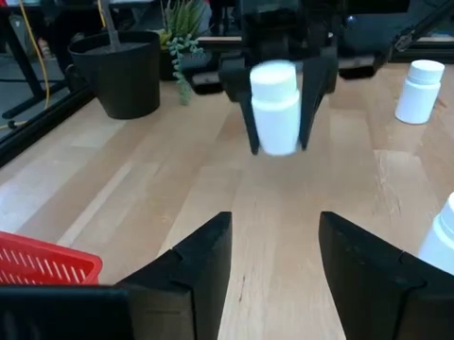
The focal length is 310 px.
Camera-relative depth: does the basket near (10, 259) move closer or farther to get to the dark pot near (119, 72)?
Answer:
farther
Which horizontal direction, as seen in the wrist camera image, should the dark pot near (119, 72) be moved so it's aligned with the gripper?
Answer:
right
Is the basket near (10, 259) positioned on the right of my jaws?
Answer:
Nope.
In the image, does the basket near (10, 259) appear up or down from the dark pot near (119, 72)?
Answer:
down
